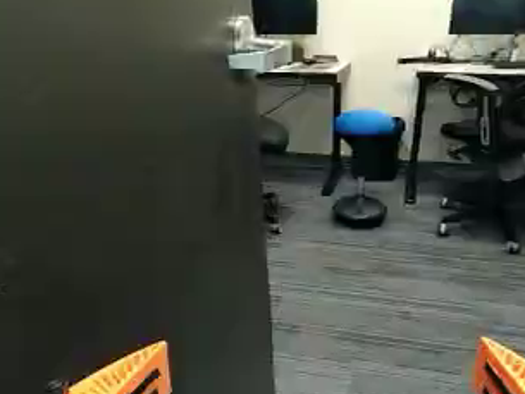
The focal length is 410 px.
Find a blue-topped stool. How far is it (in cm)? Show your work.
Position in the image: (370, 129)
Edges: (354, 227), (371, 110)
Size in the image = sqrt((371 - 354)^2 + (227 - 110)^2) = 118 px
True size ≈ 61.6 cm
Distance from the camera = focal length * true size / size in the image = 410 * 61.6 / 118 = 214.0 cm
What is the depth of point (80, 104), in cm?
27.0
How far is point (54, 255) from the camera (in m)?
0.255
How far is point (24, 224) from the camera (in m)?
0.232
